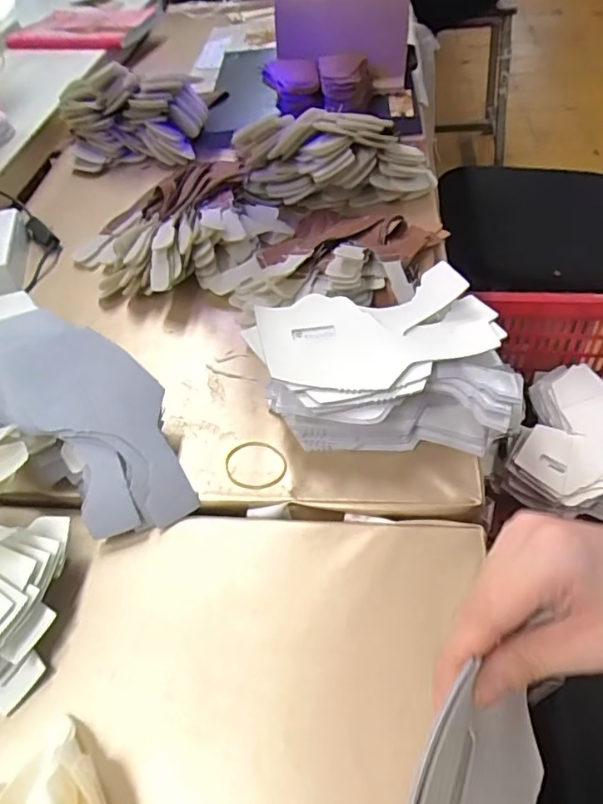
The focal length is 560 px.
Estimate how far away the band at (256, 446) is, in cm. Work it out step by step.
Endpoints: (224, 465), (287, 465)
Actual size ≈ 5.0 cm
Size in pixels = 287 − 224 = 63 px
Distance = focal length × actual size ÷ size in pixels = 560 × 5.0 ÷ 63 = 44.4 cm
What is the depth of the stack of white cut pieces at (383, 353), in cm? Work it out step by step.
Endpoints: (242, 334), (507, 334)
Actual size ≈ 21.2 cm
Size in pixels = 507 − 242 = 265 px
Distance = focal length × actual size ÷ size in pixels = 560 × 21.2 ÷ 265 = 44.8 cm
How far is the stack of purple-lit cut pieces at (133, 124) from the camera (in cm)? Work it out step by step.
Endpoints: (59, 114), (208, 114)
Actual size ≈ 20.3 cm
Size in pixels = 208 − 59 = 149 px
Distance = focal length × actual size ÷ size in pixels = 560 × 20.3 ÷ 149 = 76.3 cm
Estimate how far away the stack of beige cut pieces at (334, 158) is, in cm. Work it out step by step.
Endpoints: (238, 161), (424, 155)
Actual size ≈ 21.2 cm
Size in pixels = √((424 − 238)² + (161 − 155)²) = 186 px
Distance = focal length × actual size ÷ size in pixels = 560 × 21.2 ÷ 186 = 63.8 cm
